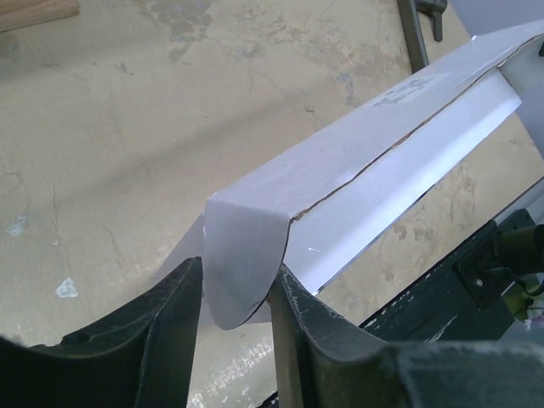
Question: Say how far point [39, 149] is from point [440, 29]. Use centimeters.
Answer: Best guess: 64.9 cm.

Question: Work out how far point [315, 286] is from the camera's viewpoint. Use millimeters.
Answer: I'd estimate 170 mm.

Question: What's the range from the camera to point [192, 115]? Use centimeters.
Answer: Estimated at 40.1 cm.

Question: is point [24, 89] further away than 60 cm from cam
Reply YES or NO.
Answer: NO.

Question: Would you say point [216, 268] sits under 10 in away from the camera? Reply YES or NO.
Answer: YES.

